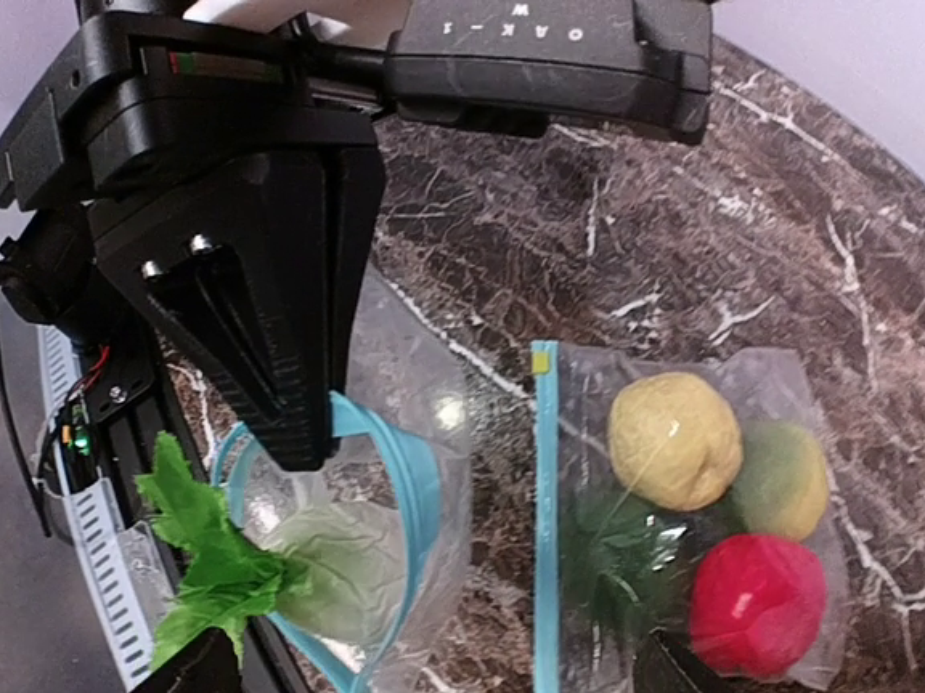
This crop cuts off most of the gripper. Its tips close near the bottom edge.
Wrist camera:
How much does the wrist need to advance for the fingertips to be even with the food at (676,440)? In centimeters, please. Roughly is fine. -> 15
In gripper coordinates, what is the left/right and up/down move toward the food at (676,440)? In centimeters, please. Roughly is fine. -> 12 to the right, 4 down
